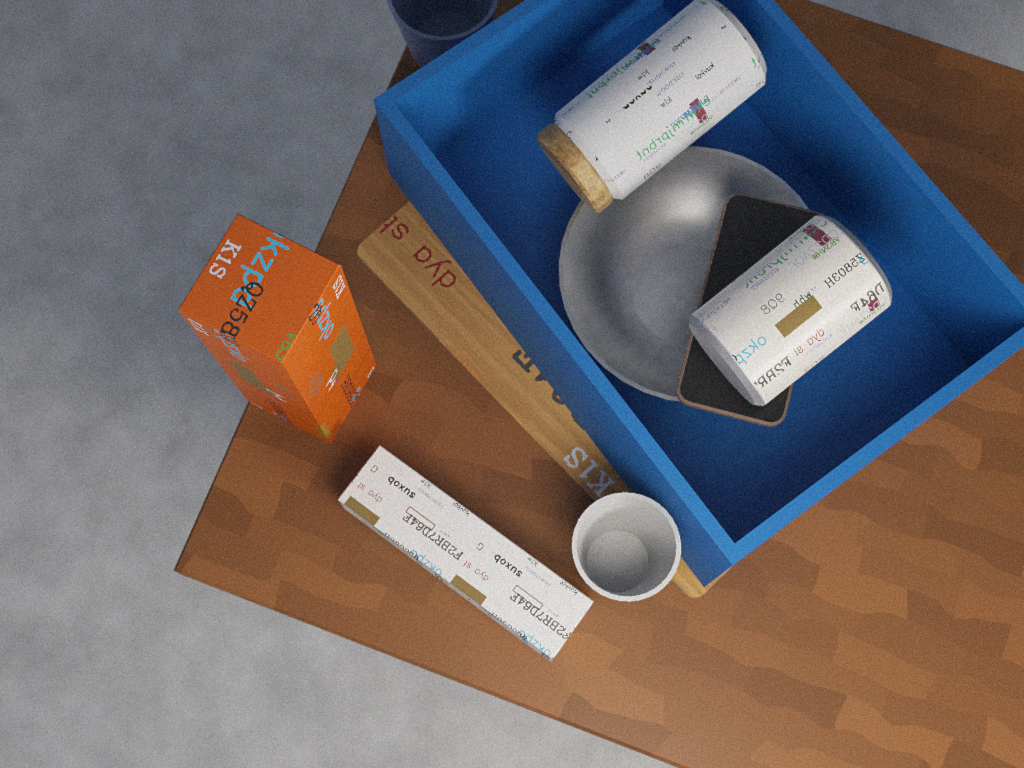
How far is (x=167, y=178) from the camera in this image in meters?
1.669

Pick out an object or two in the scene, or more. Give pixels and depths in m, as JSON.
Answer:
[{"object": "can", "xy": [791, 309], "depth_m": 0.816}, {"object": "box", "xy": [282, 327], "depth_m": 0.747}]

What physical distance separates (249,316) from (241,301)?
1.0 cm

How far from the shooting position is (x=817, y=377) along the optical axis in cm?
95.3

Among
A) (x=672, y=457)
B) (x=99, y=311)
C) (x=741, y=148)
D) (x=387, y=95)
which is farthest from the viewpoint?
(x=99, y=311)

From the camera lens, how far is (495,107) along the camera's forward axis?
0.993 meters

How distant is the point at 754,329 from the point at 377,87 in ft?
3.288

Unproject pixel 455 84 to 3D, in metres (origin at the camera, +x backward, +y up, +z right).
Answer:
(-0.918, 0.206, -0.039)

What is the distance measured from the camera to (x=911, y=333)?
96.2cm

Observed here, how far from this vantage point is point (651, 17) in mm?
1027

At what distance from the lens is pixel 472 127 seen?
997 millimetres

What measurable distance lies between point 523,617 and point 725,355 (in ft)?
0.713

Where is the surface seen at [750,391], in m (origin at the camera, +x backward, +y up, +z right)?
(-0.828, -0.005, 0.148)

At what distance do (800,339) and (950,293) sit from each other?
0.161 m

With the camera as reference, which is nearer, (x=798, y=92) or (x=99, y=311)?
(x=798, y=92)

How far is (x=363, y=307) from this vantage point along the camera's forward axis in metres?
0.970

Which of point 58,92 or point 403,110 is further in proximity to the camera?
point 58,92

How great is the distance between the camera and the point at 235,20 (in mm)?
1726
